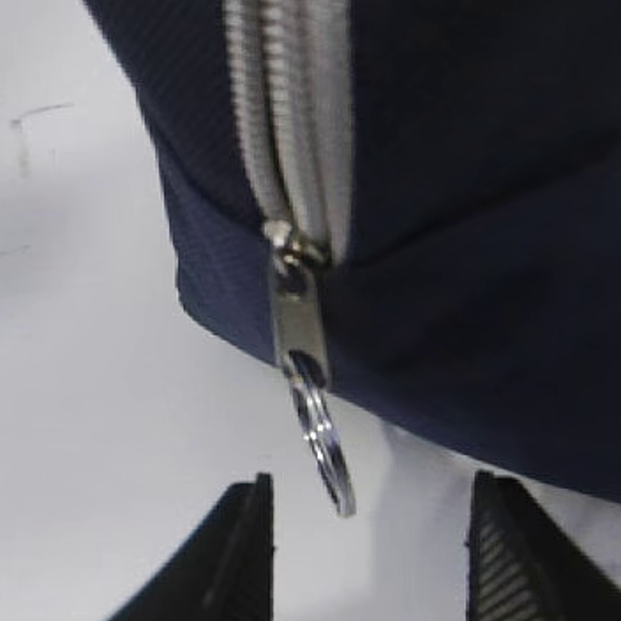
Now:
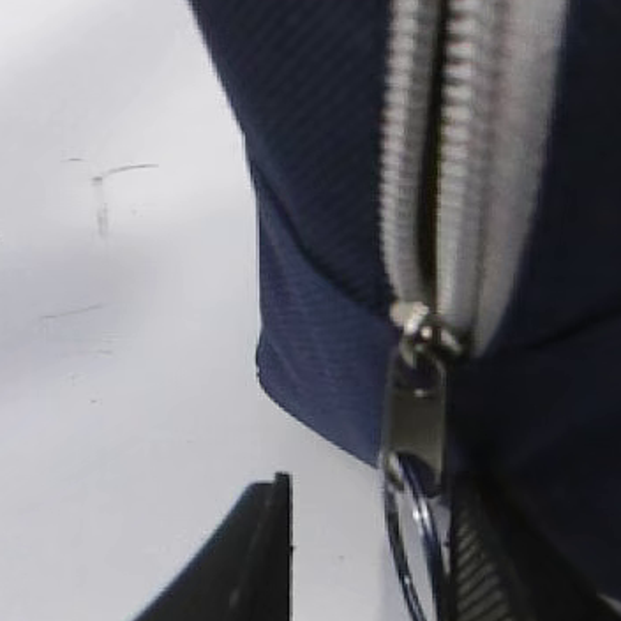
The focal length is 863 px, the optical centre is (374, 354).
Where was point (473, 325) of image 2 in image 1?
[328, 238]
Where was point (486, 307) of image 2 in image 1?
[334, 222]
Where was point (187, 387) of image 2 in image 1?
[117, 315]
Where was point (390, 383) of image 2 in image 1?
[273, 290]
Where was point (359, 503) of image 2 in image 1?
[280, 407]
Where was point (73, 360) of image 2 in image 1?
[6, 298]
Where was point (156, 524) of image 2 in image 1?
[96, 440]
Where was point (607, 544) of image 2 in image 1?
[476, 416]
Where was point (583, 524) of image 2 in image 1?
[453, 400]
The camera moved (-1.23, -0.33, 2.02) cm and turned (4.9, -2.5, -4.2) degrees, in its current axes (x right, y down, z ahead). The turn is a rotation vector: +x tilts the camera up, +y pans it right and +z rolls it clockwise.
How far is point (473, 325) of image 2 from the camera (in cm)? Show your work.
Same point in image 1: (328, 238)
Lens distortion: small
Corrected for the turn = (328, 238) rotated by (-4.9, 2.5, 4.2) degrees = (372, 311)
Shift in x = 372 - 473 = -101 px
Pixels from centre = 372 - 374 = -2 px
Depth = (focal length · move right - pixels from centre · move ahead) / shift = (863 · (-1.23) - (-2) · 2.02) / (-101) = (-1061.49 - (-4.04)) / (-101) = -1057.45 / (-101) = 10.5 cm
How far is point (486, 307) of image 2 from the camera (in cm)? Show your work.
Same point in image 1: (334, 222)
Lens distortion: small
Corrected for the turn = (334, 222) rotated by (-4.9, 2.5, 4.2) degrees = (379, 296)
Shift in x = 379 - 486 = -107 px
Pixels from centre = 379 - 374 = 5 px
Depth = (focal length · move right - pixels from centre · move ahead) / shift = (863 · (-1.23) - 5 · 2.02) / (-107) = (-1061.49 - 10.1) / (-107) = -1071.59 / (-107) = 10.0 cm
